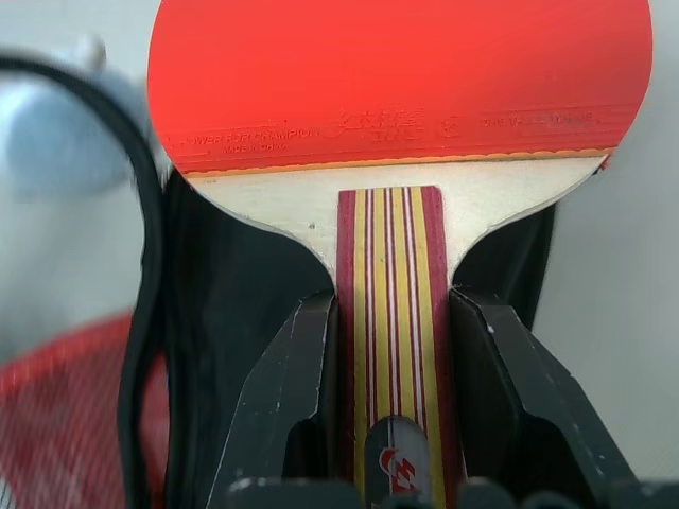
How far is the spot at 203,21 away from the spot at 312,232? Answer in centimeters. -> 6.6 centimetres
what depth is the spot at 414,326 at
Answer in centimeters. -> 8.5 centimetres
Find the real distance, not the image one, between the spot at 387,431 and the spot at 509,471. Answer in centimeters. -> 2.2 centimetres
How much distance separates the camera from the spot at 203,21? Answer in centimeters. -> 11.1 centimetres
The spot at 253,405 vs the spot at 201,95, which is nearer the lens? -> The spot at 253,405
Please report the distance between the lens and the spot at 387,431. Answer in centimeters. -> 7.8 centimetres
